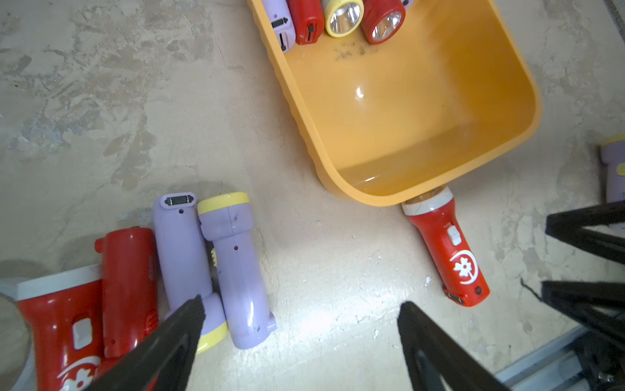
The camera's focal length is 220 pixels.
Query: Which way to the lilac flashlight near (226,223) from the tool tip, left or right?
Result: Left.
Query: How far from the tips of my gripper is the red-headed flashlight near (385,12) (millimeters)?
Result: Approx. 296 millimeters.
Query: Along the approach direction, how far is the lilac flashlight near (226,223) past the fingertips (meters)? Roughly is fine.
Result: Approx. 0.09 meters.
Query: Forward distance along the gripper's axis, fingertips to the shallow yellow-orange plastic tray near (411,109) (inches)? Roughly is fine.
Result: Approx. 9 inches.
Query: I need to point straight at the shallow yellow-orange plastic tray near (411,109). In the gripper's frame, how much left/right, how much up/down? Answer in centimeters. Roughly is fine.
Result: 14 centimeters to the right / 5 centimeters up.
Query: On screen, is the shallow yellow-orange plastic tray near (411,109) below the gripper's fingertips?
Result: No.
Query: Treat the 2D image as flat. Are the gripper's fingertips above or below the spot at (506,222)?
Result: Below.
